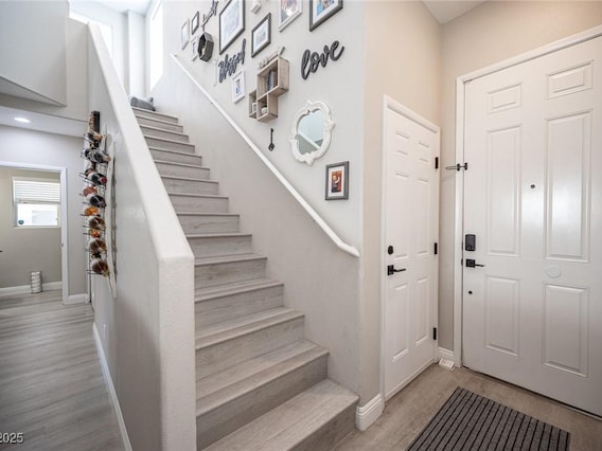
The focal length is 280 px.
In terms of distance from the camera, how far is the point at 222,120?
116 inches

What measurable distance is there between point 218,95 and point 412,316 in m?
3.01

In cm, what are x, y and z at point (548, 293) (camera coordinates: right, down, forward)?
(173, 48, 192)

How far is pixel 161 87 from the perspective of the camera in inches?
182

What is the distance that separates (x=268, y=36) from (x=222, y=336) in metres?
2.39

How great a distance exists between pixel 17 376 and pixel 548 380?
4081mm

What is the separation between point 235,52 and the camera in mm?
2861

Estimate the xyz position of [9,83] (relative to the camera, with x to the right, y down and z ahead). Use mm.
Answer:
(-2923, -1429, 2804)

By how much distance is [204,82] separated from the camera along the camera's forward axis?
11.5 ft

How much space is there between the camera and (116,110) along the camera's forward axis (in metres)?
1.51

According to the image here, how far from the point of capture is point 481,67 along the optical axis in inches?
86.9

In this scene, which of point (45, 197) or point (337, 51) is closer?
point (337, 51)

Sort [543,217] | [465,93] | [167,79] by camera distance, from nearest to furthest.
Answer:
[543,217]
[465,93]
[167,79]

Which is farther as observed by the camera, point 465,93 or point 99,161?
point 465,93

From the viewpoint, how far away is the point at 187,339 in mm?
952

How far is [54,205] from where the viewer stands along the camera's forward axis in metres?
5.46

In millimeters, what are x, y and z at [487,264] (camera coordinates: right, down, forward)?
(1479, 307, 2191)

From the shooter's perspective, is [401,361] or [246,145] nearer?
[401,361]

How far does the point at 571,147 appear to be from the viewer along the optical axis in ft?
6.00

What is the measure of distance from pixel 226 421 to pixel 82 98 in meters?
3.97

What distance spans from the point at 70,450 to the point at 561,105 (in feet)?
12.3

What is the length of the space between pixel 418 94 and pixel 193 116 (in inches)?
108

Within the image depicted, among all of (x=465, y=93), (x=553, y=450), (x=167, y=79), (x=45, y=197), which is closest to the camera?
(x=553, y=450)
